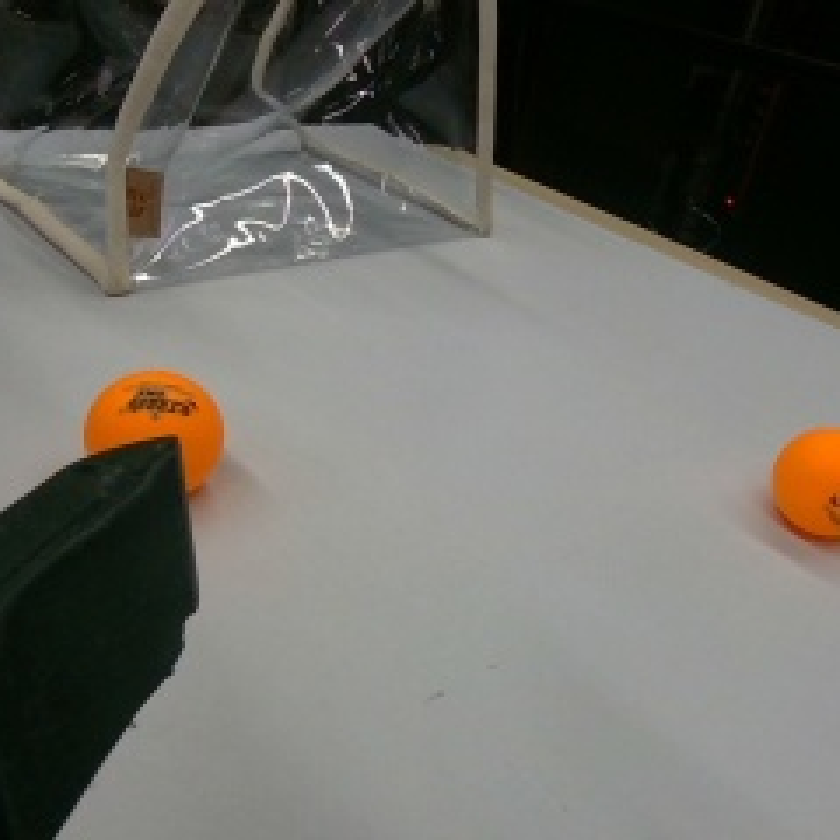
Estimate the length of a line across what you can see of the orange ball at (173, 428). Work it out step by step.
Actual size: about 3.8 cm
Edges: (95, 399), (222, 447)
Size in pixels = sqrt((222 - 95)^2 + (447 - 399)^2) = 136 px
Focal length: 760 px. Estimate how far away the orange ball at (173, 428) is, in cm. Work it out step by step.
Distance from the camera = focal length * actual size / size in pixels = 760 * 3.8 / 136 = 21.2 cm
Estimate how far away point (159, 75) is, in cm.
33.5
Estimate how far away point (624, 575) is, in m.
0.25
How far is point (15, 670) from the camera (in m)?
0.06
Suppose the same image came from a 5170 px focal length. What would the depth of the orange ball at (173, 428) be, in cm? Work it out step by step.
Distance from the camera = focal length * actual size / size in pixels = 5170 * 3.8 / 136 = 144.5 cm
